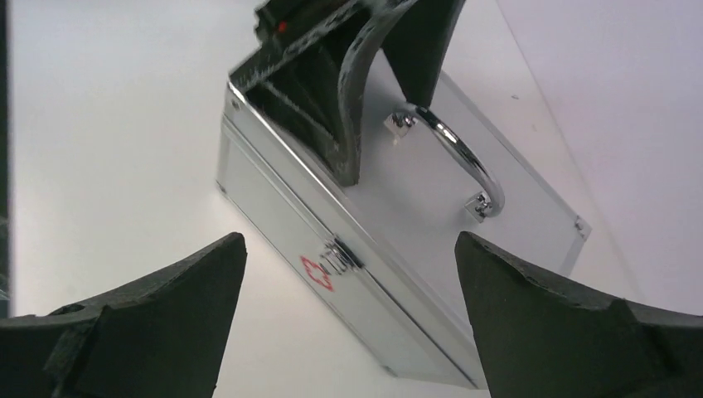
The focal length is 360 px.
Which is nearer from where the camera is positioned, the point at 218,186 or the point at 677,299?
the point at 218,186

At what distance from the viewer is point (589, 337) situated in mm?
66

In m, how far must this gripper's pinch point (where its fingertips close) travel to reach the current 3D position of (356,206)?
0.065

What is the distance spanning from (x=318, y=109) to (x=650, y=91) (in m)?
0.524

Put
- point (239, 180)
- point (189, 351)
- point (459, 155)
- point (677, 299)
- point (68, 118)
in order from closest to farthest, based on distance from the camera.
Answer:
point (189, 351)
point (459, 155)
point (239, 180)
point (68, 118)
point (677, 299)

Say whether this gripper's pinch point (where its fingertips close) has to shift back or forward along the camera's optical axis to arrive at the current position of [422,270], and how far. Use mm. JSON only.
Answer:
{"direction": "forward", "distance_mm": 65}

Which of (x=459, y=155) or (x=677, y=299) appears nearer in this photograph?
(x=459, y=155)

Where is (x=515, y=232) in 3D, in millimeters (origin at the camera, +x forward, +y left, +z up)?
(252, -114, -23)

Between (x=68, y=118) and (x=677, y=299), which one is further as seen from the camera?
(x=677, y=299)

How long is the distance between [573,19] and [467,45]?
0.526ft

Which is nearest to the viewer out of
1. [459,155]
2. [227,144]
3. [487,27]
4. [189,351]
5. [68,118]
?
[189,351]

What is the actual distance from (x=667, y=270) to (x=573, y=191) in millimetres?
158

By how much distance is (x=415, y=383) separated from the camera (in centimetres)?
34.7

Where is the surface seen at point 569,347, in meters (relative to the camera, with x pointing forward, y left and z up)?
(0.073, -0.044, -0.031)

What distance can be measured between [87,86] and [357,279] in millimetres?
315

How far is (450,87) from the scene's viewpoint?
0.923 ft

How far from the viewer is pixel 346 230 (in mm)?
221

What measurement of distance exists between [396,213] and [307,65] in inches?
4.19

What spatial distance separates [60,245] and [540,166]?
1.928 ft

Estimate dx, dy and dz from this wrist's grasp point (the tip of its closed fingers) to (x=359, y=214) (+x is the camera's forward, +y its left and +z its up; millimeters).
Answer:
(63, -5, 8)

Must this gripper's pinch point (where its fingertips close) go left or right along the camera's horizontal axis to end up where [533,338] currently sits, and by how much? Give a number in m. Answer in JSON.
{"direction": "right", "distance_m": 0.046}

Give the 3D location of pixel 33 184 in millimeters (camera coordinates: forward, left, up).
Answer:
(290, 264, 12)

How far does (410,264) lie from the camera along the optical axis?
0.213 metres

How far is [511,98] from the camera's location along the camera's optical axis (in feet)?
1.889

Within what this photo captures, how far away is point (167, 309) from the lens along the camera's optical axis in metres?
0.085

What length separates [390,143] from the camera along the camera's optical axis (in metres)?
0.241

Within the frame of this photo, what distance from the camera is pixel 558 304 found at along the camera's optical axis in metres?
0.077
